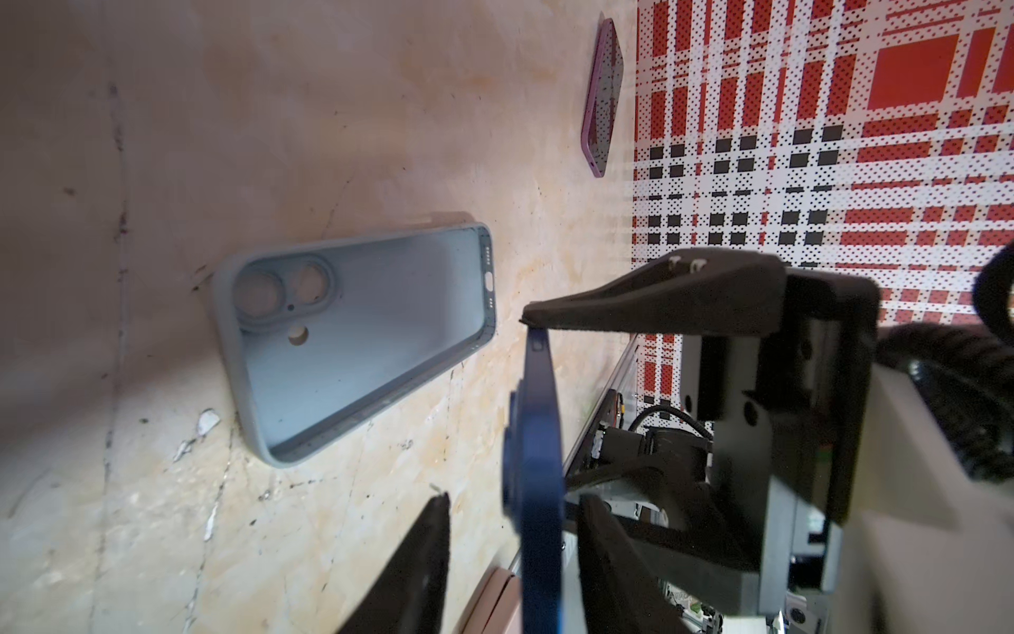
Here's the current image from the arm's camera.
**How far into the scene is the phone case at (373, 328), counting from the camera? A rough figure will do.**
17 cm.

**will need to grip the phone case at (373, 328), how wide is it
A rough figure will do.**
7 cm.

